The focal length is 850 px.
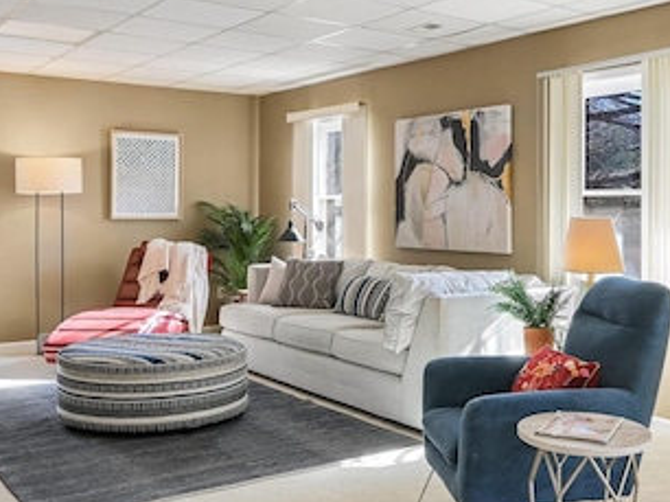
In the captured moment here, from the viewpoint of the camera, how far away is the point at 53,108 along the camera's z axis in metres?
8.05

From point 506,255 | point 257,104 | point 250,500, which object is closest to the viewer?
point 250,500

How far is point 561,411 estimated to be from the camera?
2851 millimetres

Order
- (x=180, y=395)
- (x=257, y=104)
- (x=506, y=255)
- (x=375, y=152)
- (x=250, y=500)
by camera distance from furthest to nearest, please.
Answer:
(x=257, y=104) > (x=375, y=152) > (x=506, y=255) > (x=180, y=395) > (x=250, y=500)

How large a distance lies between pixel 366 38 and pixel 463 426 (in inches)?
149

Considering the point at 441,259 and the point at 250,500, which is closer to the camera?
the point at 250,500

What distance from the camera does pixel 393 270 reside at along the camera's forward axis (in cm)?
607

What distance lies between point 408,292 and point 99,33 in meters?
2.95

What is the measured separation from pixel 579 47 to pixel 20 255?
530 cm

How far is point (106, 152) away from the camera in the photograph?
327 inches

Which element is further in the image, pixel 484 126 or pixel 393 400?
pixel 484 126

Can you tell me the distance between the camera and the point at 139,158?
332 inches

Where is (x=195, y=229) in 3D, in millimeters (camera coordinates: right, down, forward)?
(-1370, -223, 8806)

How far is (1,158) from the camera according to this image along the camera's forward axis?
310 inches

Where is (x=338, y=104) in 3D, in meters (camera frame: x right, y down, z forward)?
(0.05, -1.33, 7.71)

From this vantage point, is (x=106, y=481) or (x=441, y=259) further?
(x=441, y=259)

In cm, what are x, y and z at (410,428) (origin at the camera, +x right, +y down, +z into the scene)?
(44, 102, 483)

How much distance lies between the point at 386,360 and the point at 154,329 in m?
2.68

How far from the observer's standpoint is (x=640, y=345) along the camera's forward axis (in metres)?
3.05

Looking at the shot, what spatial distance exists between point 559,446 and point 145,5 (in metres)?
3.84

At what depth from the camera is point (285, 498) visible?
3.73 meters

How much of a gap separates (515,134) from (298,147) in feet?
9.91

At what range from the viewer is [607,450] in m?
2.43
